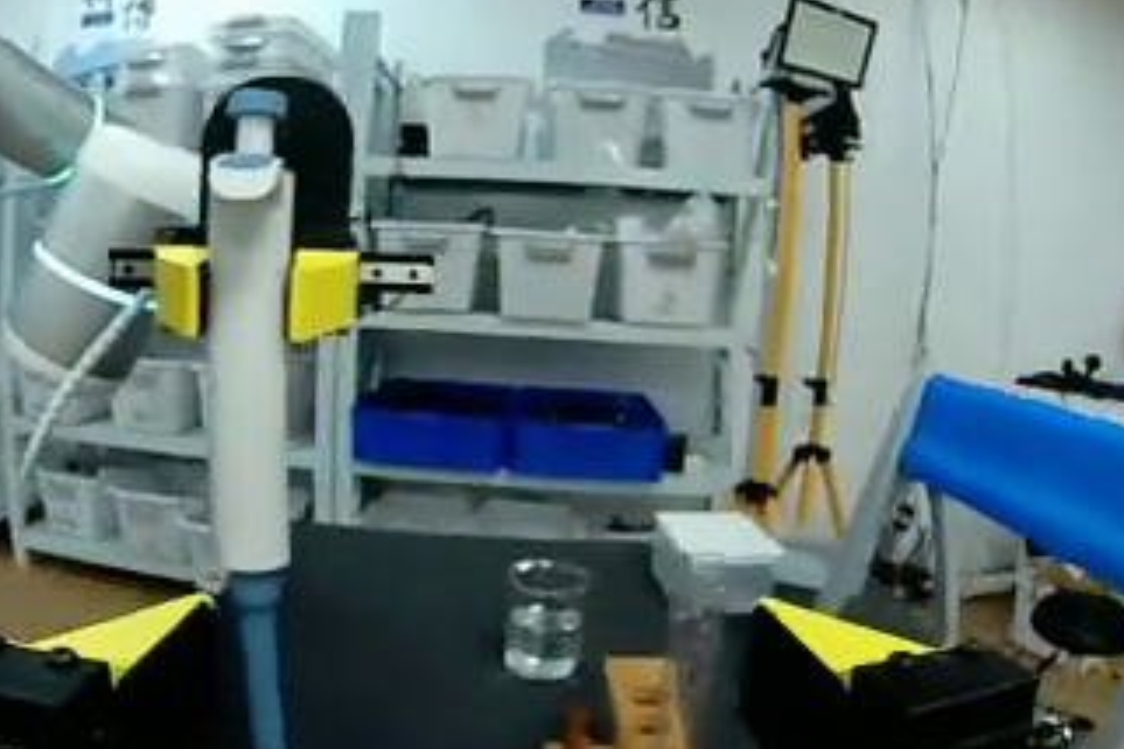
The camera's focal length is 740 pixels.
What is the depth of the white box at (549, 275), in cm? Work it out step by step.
Physical size ≈ 25.3 cm
Edges: (500, 273), (598, 277)
Size in pixels = √((598 - 500)² + (277 - 273)²) = 98 px
Depth = focal length × physical size / size in pixels = 740 × 25.3 / 98 = 191.0 cm
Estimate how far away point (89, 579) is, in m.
2.162
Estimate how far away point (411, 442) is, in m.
1.983
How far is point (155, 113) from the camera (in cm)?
199.5
